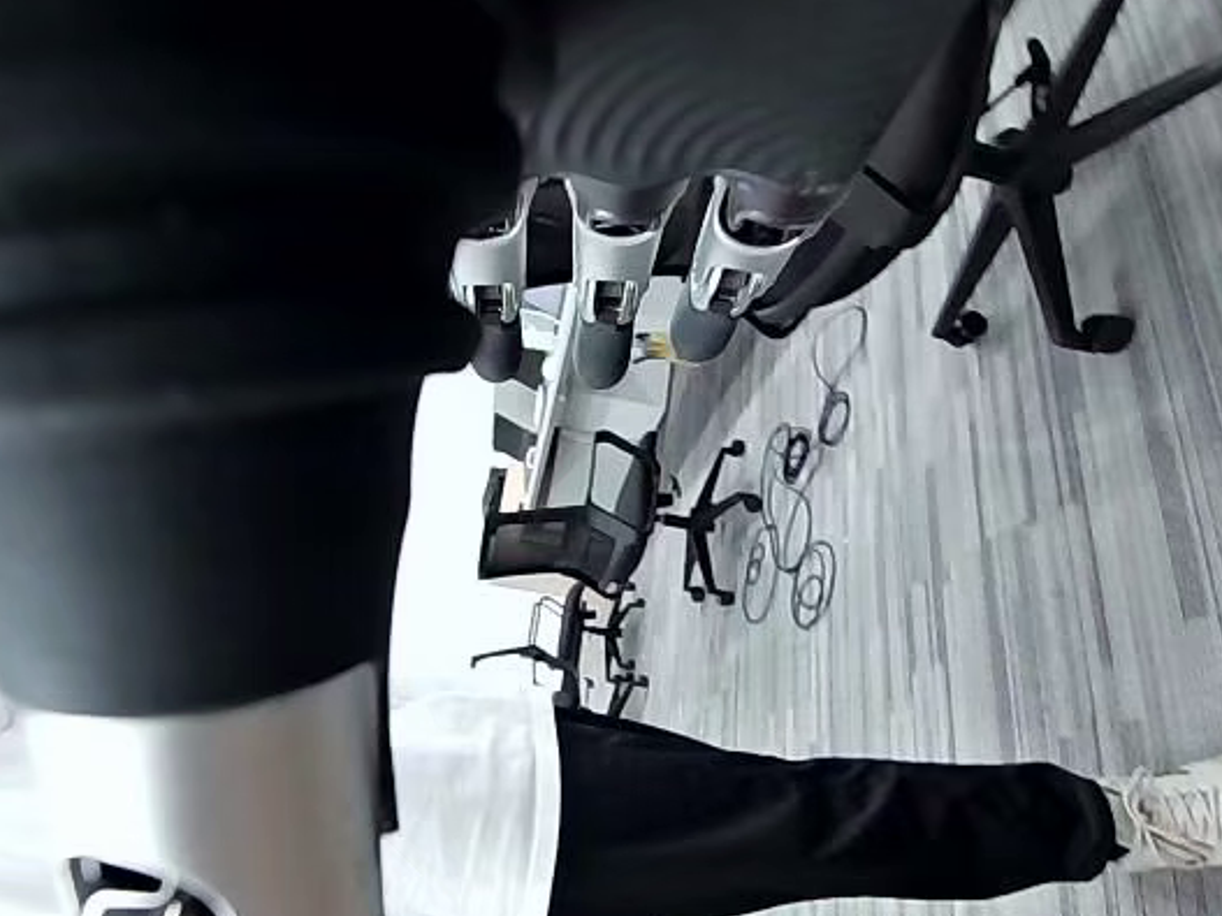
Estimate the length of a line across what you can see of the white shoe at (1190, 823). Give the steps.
Actual span ≈ 10.3 cm
Edge pixels: (1190, 766), (1190, 868)
Span in the image = 868 - 766 = 102 px
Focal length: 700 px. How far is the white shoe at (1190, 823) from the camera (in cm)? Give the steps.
Depth = focal length × actual span / span in the image = 700 × 10.3 / 102 = 70.7 cm
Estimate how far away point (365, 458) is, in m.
0.06
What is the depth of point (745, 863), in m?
0.59
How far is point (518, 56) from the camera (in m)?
0.06
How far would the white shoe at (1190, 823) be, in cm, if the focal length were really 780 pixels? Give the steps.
Depth = focal length × actual span / span in the image = 780 × 10.3 / 102 = 78.8 cm
